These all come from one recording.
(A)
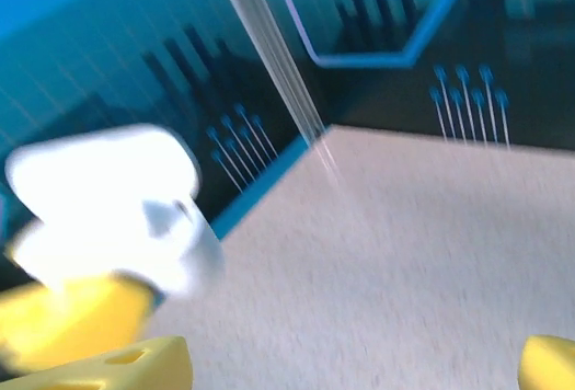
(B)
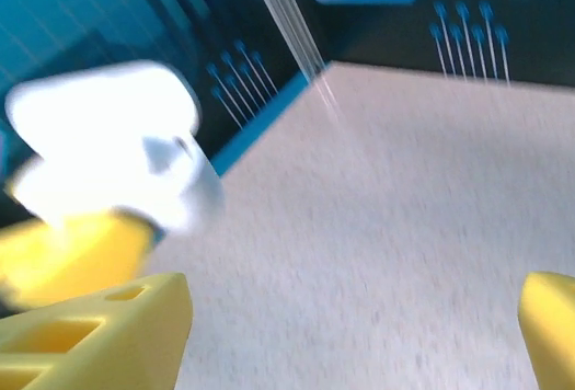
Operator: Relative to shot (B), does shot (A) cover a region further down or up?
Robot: up
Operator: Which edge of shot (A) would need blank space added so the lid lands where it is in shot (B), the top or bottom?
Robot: bottom
